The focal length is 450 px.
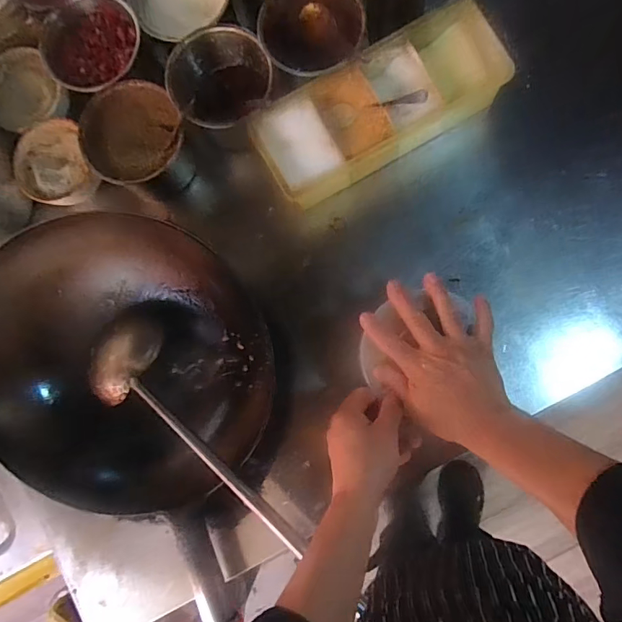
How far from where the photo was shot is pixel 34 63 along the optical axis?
696 millimetres

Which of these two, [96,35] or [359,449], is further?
[96,35]

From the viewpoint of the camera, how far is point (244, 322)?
62.6 centimetres

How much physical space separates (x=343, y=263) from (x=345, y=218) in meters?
0.061

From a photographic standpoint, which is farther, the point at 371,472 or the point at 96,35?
the point at 96,35

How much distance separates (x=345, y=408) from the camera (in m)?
0.477

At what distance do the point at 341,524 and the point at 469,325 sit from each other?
9.84 inches

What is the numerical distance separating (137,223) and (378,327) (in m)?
0.330

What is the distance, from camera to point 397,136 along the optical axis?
58.2 cm

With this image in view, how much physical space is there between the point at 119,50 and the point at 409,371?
1.888 ft

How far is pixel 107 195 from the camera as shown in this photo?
662mm

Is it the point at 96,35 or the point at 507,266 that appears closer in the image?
the point at 507,266

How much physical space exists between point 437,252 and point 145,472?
45.6 centimetres

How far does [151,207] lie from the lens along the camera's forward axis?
0.660m

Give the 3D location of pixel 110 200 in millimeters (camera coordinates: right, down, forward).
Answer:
(-275, -150, 663)

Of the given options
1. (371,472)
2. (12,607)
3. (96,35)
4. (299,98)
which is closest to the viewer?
(371,472)

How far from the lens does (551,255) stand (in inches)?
22.46

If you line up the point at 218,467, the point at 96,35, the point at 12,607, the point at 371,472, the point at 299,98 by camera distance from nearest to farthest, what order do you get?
the point at 371,472
the point at 218,467
the point at 299,98
the point at 96,35
the point at 12,607

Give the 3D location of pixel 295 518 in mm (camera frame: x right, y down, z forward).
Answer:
(-19, 268, 571)

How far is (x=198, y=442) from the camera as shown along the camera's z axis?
1.823 ft

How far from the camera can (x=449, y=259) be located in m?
0.581

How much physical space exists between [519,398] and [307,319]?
0.294 metres

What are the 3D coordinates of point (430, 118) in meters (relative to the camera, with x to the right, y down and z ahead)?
(0.153, -0.242, 0.581)
